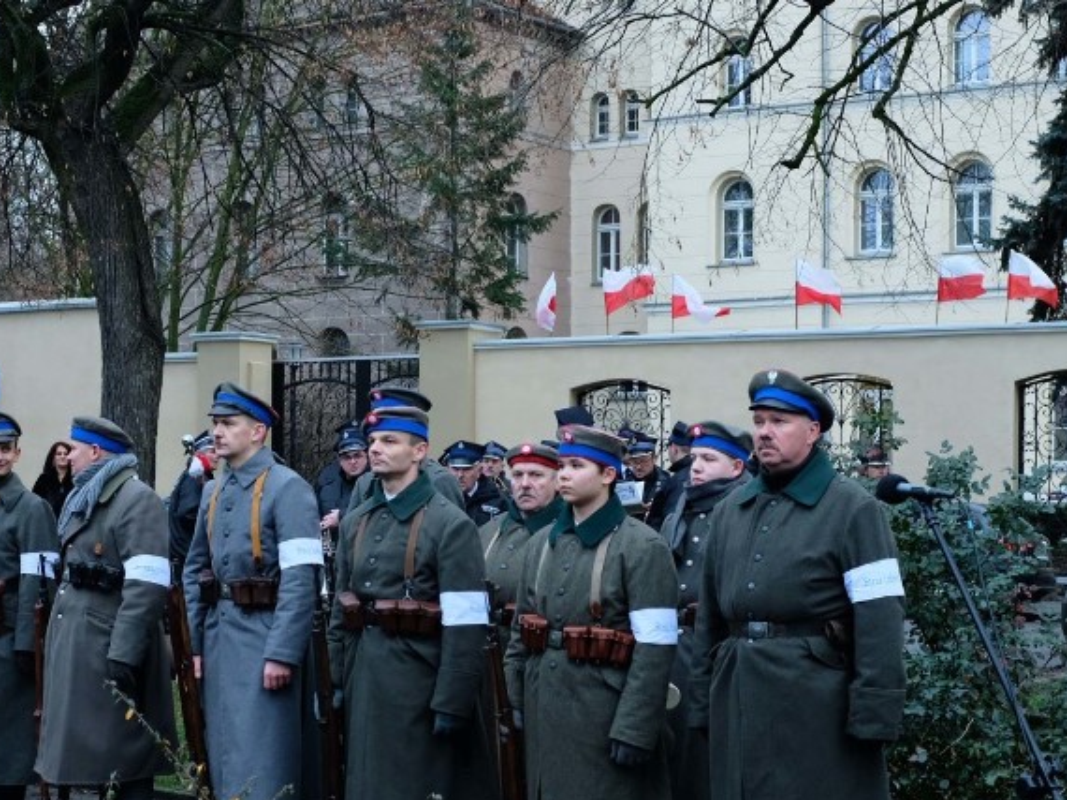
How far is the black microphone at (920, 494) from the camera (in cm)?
571.5
